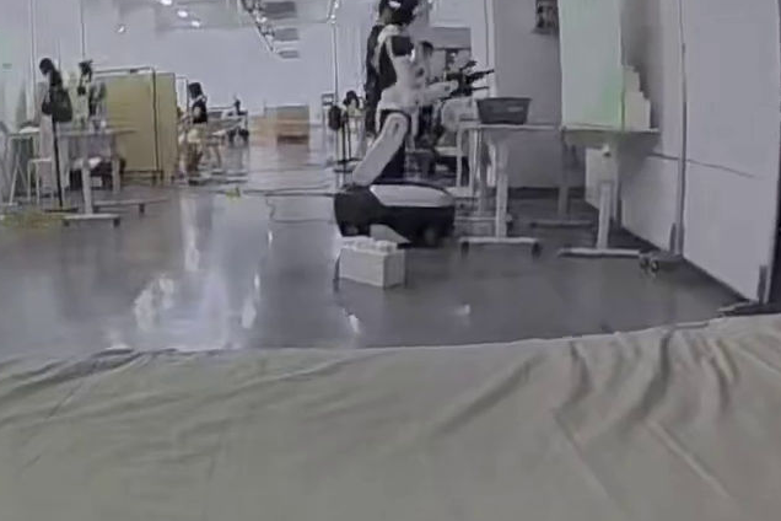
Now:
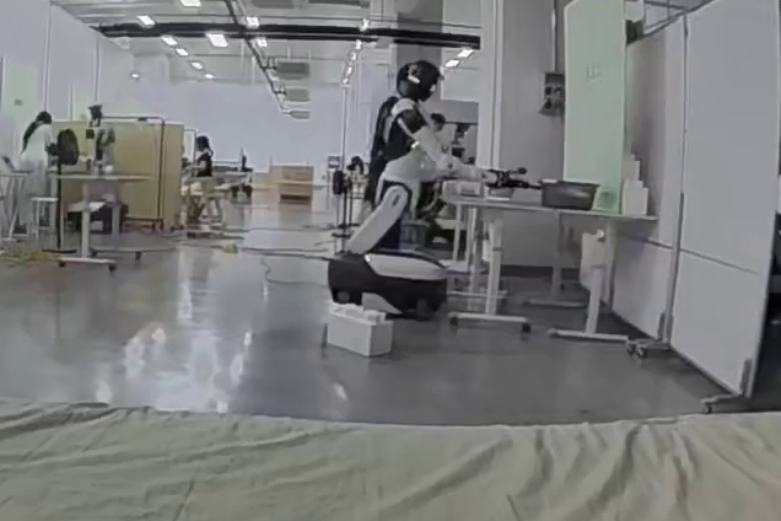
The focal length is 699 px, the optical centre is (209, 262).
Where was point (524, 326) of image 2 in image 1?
[535, 246]
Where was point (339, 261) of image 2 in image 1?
[344, 195]
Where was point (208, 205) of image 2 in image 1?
[206, 152]
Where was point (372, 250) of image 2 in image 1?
[377, 181]
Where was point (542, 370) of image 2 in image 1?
[556, 289]
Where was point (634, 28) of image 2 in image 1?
out of view
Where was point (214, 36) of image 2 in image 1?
out of view
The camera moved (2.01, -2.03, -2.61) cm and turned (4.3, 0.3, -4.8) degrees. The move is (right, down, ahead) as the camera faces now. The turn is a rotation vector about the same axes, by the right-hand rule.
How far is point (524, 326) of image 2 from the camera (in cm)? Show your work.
Match in image 1: (535, 246)
Lens distortion: too large to triangulate
Depth by eye ≈ 381.6 cm
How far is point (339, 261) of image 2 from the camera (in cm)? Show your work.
Match in image 1: (344, 195)
Lens distortion: small
Without the rotation = (344, 195) rotated by (-4.3, -0.3, 4.8) degrees = (343, 259)
Disparity in x = 343 − 339 = 4 px, too small to triangulate
Depth by eye ≈ 410.5 cm
